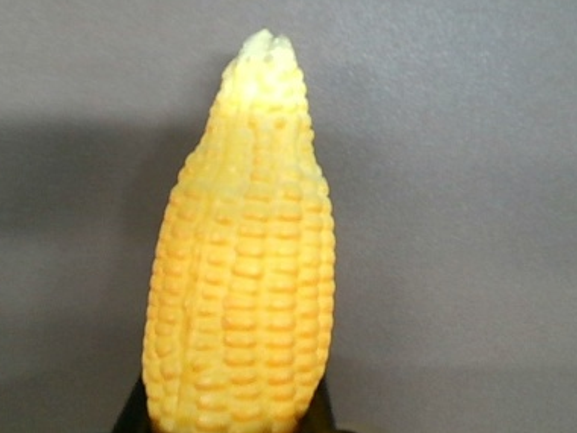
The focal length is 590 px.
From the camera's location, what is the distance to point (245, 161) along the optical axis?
128 mm

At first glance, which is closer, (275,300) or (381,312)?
(275,300)

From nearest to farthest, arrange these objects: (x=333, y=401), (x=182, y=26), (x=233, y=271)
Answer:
(x=233, y=271), (x=182, y=26), (x=333, y=401)

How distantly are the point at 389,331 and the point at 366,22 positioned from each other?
8.6 centimetres

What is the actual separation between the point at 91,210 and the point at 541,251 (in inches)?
4.95

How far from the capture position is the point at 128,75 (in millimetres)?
154

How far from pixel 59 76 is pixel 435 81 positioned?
0.331ft

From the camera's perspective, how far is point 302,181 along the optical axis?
0.131m

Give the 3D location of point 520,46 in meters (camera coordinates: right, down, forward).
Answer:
(0.063, -0.046, 0.157)

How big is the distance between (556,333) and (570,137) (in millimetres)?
56

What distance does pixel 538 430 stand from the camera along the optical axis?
177 mm

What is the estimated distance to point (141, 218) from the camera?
0.161 meters

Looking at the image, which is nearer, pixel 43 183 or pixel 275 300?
pixel 275 300

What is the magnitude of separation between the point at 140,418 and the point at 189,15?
100 mm

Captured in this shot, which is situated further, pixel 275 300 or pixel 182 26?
pixel 182 26

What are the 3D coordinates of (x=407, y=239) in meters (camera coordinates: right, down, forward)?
(0.033, 0.006, 0.165)

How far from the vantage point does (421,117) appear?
0.524 feet

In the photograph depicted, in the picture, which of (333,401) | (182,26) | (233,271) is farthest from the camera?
(333,401)

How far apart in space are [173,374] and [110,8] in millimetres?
94

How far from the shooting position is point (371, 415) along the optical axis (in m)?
0.174

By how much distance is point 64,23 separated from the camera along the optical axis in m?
0.151

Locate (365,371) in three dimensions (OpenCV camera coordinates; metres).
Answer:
(0.022, 0.044, 0.172)

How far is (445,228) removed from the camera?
0.165 m
